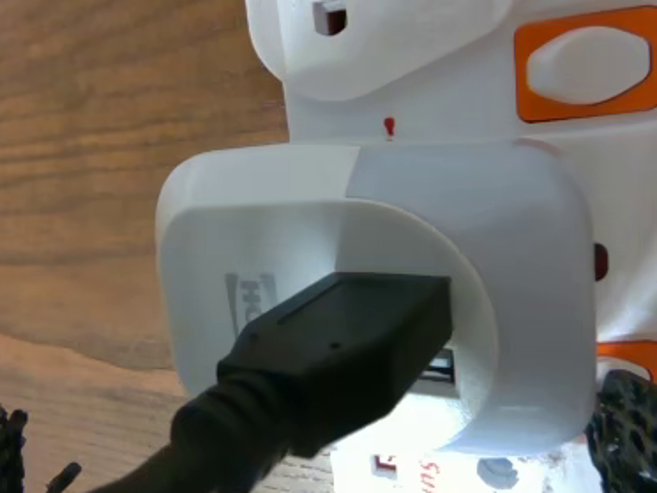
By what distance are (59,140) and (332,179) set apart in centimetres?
13.0

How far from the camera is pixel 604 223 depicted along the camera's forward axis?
9.7cm

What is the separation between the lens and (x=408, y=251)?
0.072m

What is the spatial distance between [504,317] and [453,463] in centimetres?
5.8

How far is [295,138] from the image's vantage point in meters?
0.111

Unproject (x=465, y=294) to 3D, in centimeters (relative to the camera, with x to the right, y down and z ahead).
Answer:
(1.6, 0.6, 7.1)

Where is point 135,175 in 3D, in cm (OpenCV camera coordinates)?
(-5.7, -2.1, 16.4)

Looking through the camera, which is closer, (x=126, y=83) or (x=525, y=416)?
(x=525, y=416)

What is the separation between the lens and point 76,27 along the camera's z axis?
0.518 ft

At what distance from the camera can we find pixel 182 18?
5.66 inches

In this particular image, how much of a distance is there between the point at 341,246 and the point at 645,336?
6.0cm

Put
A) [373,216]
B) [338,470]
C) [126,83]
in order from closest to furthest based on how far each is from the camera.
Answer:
[373,216] < [338,470] < [126,83]

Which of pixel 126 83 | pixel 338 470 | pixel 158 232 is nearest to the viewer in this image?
pixel 158 232

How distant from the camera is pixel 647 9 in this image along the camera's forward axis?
0.088m

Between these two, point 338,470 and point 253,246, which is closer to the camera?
point 253,246

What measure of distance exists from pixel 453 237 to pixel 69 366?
17.3cm

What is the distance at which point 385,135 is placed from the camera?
0.104 metres

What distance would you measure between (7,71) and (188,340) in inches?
5.21

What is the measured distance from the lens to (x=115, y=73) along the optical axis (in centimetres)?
15.7

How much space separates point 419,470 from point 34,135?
0.150 metres

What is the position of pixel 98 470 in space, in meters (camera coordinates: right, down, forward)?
(-0.086, 0.083, 0.208)

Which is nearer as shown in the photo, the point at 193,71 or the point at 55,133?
the point at 193,71

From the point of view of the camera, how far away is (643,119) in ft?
0.301
